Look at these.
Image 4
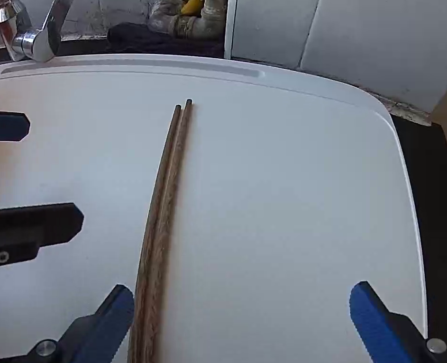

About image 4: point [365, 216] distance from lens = 18.3 cm
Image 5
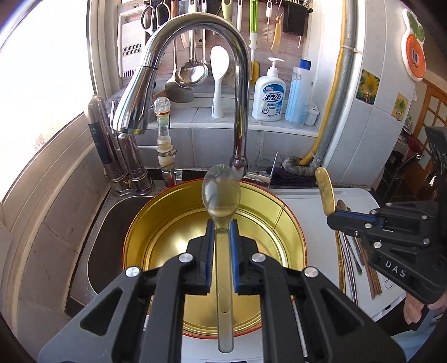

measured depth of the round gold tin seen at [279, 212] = 29.1 cm
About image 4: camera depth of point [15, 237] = 7.9 cm
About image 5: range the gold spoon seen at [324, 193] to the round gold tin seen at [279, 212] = 13.3 cm
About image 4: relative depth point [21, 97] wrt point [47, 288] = 10.0 cm
